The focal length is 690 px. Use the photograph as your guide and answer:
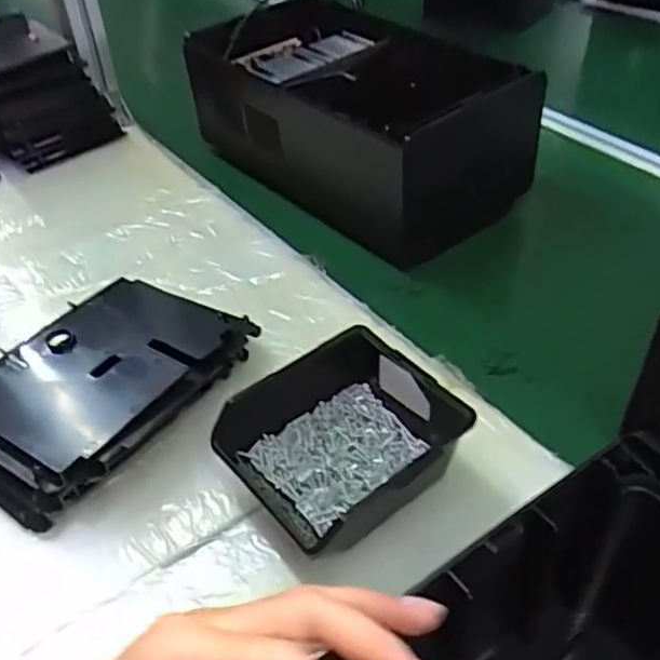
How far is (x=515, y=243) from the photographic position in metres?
0.76

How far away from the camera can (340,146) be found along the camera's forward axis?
2.160ft

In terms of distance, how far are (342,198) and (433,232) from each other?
4.45 inches

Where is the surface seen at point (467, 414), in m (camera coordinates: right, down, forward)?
(0.085, 0.052, 0.424)

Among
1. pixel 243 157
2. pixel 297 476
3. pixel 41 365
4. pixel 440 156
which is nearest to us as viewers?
pixel 297 476

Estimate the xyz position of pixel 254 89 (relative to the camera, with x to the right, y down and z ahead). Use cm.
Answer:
(-8.3, -26.5, 77.9)

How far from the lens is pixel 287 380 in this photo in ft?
1.54

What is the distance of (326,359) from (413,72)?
0.43 m

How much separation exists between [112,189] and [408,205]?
347mm

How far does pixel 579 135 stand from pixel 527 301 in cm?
33.5

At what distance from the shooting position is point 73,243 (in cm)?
70.9

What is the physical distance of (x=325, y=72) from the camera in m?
0.73

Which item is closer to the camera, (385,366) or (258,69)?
(385,366)

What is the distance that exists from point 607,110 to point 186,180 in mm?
943

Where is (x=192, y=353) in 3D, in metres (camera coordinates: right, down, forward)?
(-0.101, 0.018, 0.514)

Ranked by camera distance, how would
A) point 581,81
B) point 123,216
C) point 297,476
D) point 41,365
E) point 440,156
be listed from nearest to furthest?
1. point 297,476
2. point 41,365
3. point 440,156
4. point 123,216
5. point 581,81

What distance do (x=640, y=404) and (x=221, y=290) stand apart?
0.37m

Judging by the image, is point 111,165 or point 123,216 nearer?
point 123,216

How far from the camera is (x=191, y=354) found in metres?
0.51

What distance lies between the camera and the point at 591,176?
0.98m

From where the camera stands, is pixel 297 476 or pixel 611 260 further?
pixel 611 260

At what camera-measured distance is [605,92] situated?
1.32 metres

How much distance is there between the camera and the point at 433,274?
2.306ft
